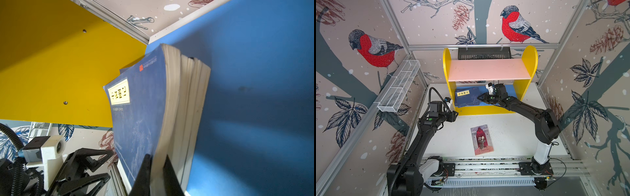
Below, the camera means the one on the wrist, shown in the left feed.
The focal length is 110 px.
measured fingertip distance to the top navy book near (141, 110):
1.8 inches.
